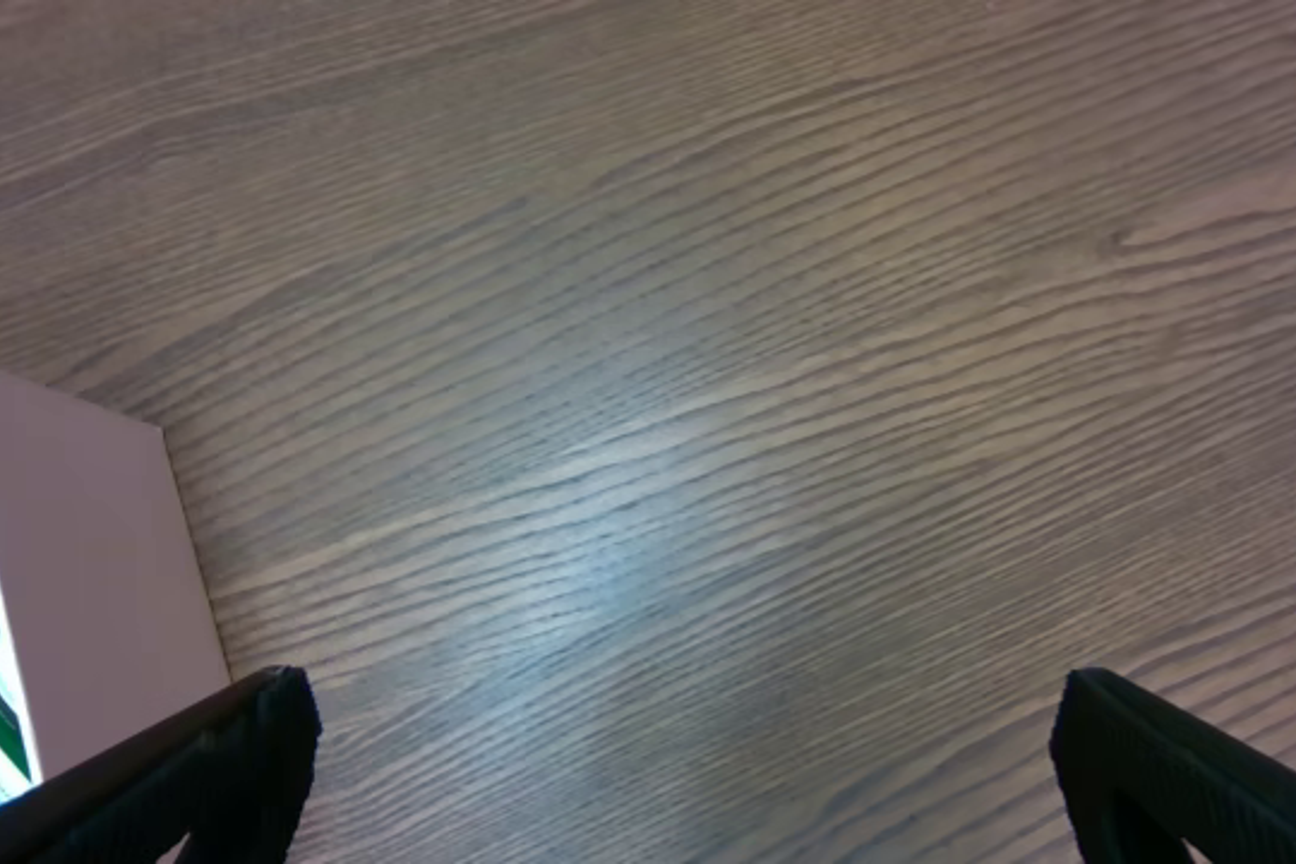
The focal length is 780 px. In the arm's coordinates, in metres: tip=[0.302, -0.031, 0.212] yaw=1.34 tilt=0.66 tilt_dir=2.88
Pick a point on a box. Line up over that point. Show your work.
Box: pixel (78, 598)
Spot straight below the gripper: (657, 643)
Gap right in the image ≈ -0.182 m
Gap up in the image ≈ 0.014 m
Image right, in the arm's axes = (cos(yaw), sin(yaw)) = (cos(1.34), sin(1.34)) = (0.229, 0.973)
Image up, in the arm's axes = (-sin(yaw), cos(yaw)) = (-0.973, 0.229)
Move = gap right × image right + gap up × image up = -0.182 × (0.229, 0.973) + 0.014 × (-0.973, 0.229) = (-0.055, -0.174) m
New position = tip + move = (0.302, -0.031) + (-0.055, -0.174) = (0.247, -0.205) m
Distance to move = √((-0.055)² + (-0.174)²) = 0.182 m
Lined up already (within 0.02 m)? 0.182 ≥ 0.02, so no
